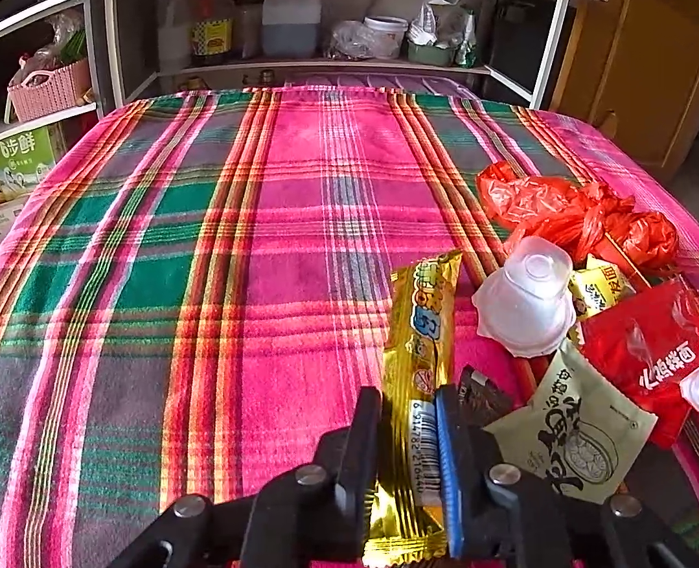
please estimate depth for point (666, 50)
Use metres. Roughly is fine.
0.80m

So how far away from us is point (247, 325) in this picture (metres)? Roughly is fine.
0.17m

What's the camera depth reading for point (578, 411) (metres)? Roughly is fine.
0.13m

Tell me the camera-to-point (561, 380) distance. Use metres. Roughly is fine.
0.13m

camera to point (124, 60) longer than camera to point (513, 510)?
yes

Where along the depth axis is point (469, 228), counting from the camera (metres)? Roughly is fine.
0.23m

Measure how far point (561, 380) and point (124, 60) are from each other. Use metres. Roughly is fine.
0.98m

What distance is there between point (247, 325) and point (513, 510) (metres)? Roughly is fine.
0.13m

